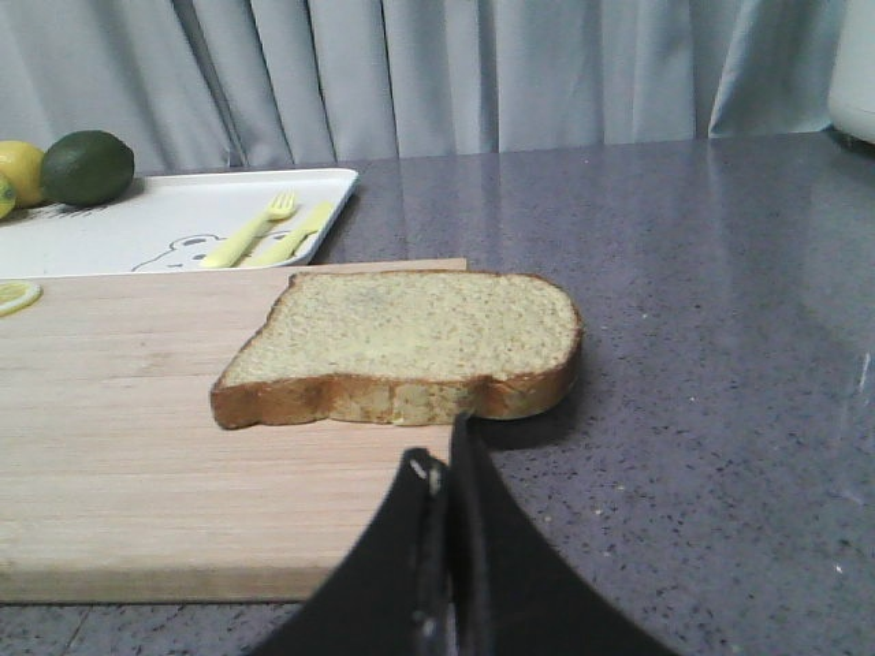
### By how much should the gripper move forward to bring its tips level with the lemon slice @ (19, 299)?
26.5 centimetres

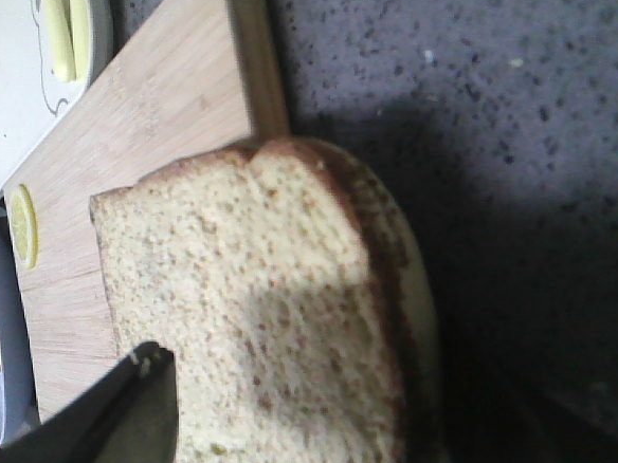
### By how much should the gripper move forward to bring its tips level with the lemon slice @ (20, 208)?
24.1 centimetres

